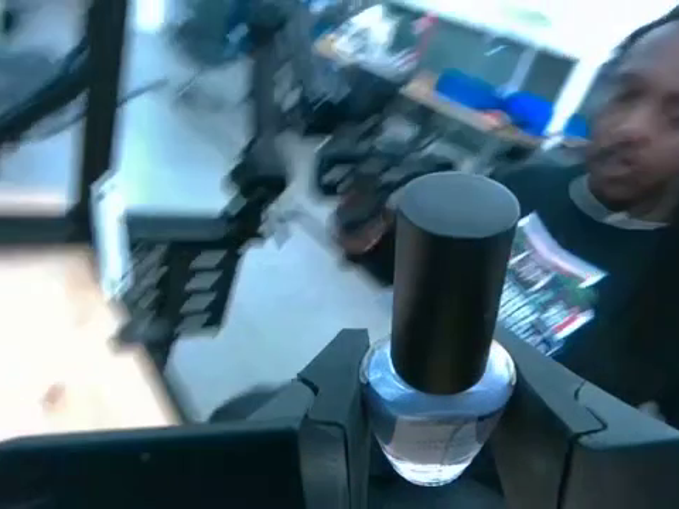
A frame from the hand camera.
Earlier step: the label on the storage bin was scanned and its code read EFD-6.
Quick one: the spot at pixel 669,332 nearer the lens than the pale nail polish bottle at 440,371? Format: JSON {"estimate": false}
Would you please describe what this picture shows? A gripper holds a small clear bottle with a tall black cap, while a person and a room with robotic equipment appear blurred behind it.
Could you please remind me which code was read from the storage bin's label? The storage bin's code was EFD-6.
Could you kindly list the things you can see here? I can see a small bottle with a black cap, dark gripper jaws, a person in dark clothing, a colorful printed item, black mechanical equipment and some blue objects on a table.
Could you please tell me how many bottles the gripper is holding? Just one.
